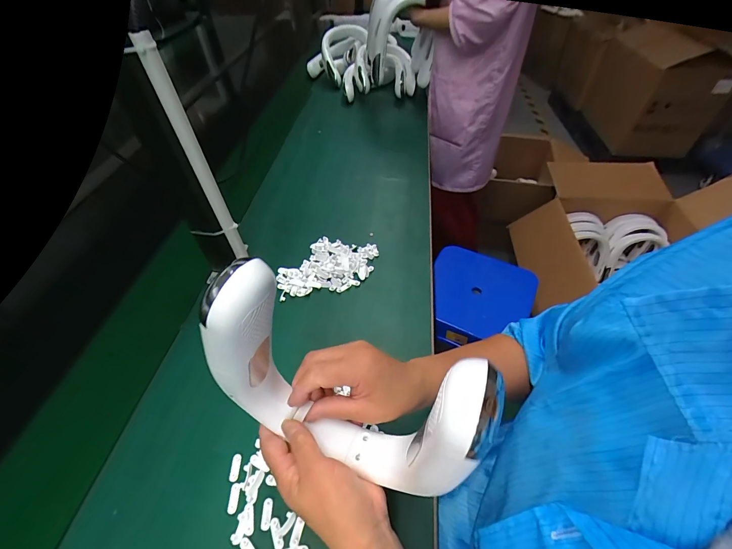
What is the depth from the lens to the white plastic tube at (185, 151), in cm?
45.0
